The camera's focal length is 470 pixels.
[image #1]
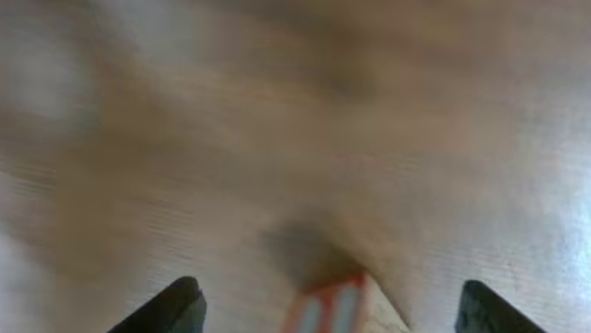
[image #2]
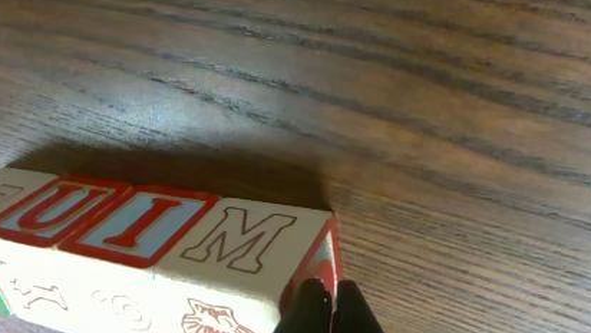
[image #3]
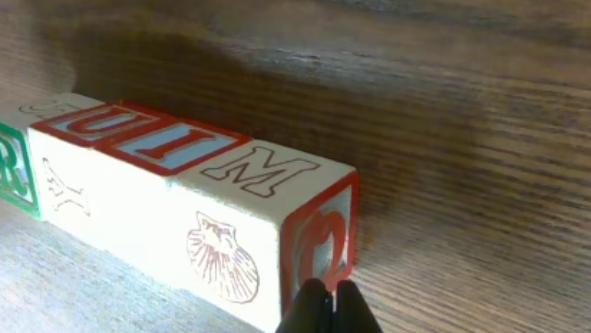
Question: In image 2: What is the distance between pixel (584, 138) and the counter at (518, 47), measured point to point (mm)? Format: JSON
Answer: {"value_mm": 21}

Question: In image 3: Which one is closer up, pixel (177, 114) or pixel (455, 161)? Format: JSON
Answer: {"value": "pixel (455, 161)"}

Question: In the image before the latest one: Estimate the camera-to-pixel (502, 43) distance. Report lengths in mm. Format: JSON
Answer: {"value_mm": 78}

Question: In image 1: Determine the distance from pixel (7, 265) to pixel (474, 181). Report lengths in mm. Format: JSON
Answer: {"value_mm": 189}

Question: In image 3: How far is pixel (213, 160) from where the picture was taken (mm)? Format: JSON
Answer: {"value_mm": 112}

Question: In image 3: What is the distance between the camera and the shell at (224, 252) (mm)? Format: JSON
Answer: {"value_mm": 99}

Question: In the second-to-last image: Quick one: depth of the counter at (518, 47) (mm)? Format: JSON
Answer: {"value_mm": 77}

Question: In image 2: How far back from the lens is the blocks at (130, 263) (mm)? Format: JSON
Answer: {"value_mm": 106}

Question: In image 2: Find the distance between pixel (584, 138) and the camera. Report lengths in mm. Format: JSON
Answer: {"value_mm": 80}

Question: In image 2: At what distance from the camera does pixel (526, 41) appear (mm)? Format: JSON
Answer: {"value_mm": 76}

